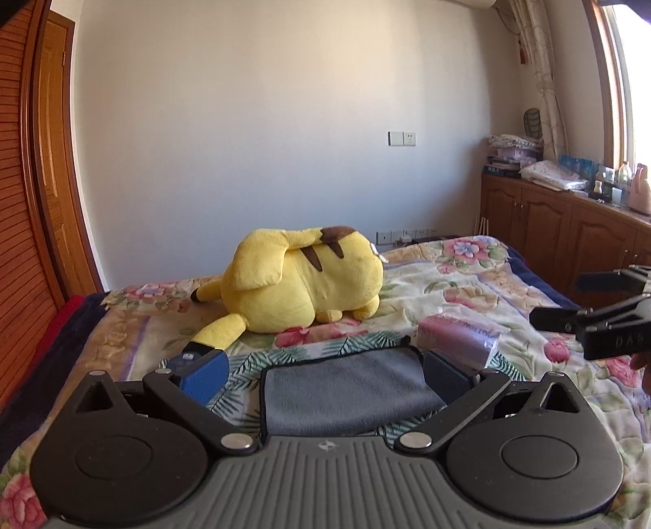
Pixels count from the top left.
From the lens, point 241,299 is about 63 centimeters away.
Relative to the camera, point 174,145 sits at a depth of 133 centimeters.
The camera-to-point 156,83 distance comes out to 116 centimeters.
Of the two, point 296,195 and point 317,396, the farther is point 296,195.
